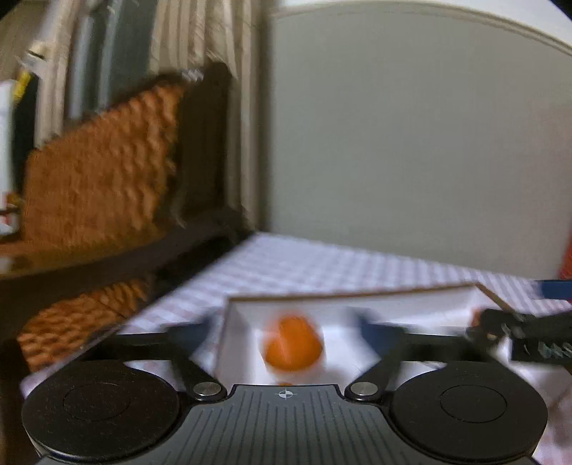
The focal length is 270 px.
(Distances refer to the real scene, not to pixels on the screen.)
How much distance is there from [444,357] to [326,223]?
0.51m

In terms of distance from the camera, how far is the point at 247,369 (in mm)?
221

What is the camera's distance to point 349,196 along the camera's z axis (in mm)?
540

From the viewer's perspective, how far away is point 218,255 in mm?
536

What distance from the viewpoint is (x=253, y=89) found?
0.51 m

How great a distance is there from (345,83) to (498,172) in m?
0.36

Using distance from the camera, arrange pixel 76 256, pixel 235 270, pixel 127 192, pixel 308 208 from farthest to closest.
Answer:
1. pixel 308 208
2. pixel 127 192
3. pixel 235 270
4. pixel 76 256

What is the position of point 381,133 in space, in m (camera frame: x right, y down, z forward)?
(0.195, -0.222, 0.474)

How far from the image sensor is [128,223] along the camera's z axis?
0.47 metres

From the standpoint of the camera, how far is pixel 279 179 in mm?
593

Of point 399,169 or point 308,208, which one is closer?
point 399,169

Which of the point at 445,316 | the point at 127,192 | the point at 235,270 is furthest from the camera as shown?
the point at 127,192

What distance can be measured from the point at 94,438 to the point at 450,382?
0.09 meters

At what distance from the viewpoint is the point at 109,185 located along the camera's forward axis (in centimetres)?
50.6

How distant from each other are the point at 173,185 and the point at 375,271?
1.291ft

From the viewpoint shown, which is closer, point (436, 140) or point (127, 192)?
point (436, 140)

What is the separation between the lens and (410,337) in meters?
0.09

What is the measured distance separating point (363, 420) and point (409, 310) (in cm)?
26.8

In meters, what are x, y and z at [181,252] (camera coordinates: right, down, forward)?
(-0.165, 0.011, 0.412)

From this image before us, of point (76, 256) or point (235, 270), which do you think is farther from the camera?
point (235, 270)

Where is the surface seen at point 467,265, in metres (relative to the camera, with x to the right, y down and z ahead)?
(0.388, 0.042, 0.470)

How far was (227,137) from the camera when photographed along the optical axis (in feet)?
1.78

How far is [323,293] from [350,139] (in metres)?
0.36
